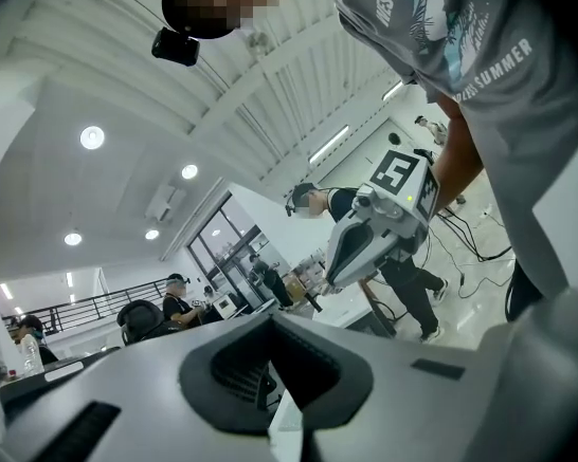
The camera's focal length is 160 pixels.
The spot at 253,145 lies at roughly 2.36m from the camera.
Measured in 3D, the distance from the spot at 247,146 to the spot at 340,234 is 2.54m.
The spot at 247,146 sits 2.28m from the camera.
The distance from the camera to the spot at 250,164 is 2.68m.
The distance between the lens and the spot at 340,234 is 0.23m.
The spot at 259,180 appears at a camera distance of 3.19m.
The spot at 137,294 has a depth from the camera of 3.85m.
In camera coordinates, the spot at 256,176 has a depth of 3.07m.
